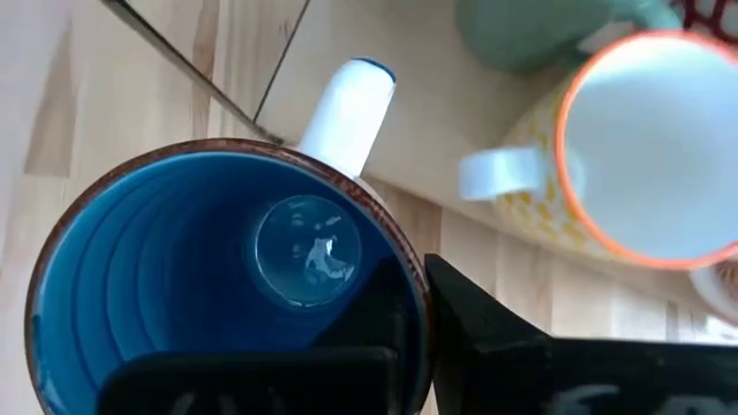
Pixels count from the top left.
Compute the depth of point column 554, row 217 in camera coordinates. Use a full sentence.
Point column 554, row 217 sits 14.8 cm from the camera.
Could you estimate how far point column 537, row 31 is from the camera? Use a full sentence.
From the viewpoint of this photo, point column 537, row 31 is 18.0 cm away.
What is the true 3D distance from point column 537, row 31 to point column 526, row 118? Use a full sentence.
Point column 537, row 31 and point column 526, row 118 sit about 4.8 cm from each other.
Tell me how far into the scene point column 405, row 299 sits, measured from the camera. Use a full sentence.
Point column 405, row 299 lies at roughly 7.8 cm from the camera.
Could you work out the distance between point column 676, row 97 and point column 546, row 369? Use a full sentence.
Going straight from point column 676, row 97 to point column 546, row 369 covers 15.4 cm.
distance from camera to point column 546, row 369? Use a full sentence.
In this image, the depth of point column 546, row 369 is roughly 3.8 cm.
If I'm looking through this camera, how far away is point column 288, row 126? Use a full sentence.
The distance between the lens and point column 288, row 126 is 23.0 cm.
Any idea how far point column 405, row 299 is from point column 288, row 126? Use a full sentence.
Between point column 405, row 299 and point column 288, row 126, the distance is 17.7 cm.
